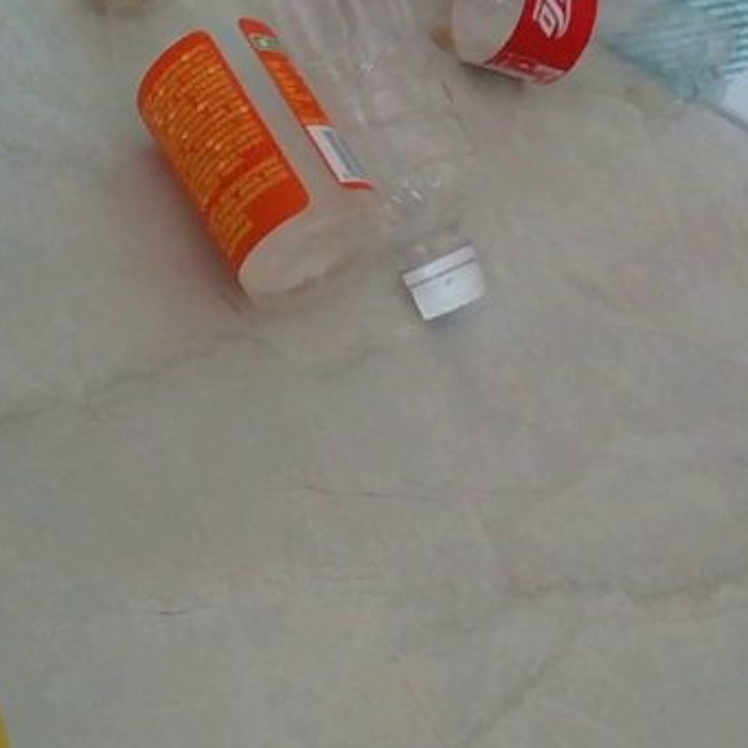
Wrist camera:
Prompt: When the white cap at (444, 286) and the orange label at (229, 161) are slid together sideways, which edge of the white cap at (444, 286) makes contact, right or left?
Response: Left

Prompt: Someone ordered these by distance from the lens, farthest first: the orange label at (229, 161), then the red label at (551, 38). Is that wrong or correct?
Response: Wrong

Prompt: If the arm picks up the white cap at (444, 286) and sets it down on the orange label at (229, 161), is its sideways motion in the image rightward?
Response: No

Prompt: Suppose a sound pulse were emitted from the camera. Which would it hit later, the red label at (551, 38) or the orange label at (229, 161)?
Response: The red label

